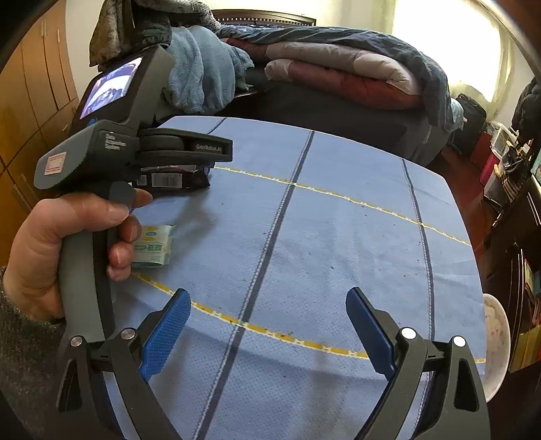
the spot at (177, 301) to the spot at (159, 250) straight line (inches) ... 3.2
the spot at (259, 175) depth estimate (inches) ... 9.4
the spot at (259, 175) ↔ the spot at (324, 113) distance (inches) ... 18.9
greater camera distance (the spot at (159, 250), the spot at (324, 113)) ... spot at (324, 113)
